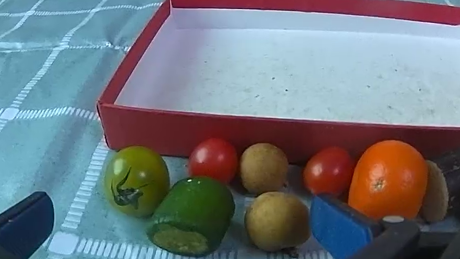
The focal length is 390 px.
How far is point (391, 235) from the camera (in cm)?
8.3
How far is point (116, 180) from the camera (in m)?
0.18
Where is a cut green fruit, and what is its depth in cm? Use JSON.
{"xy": [192, 219], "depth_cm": 15.8}
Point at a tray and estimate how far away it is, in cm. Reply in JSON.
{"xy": [305, 74], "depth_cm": 28.9}
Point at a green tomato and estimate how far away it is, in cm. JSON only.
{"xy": [136, 179], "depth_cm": 17.8}
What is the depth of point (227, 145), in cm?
19.9
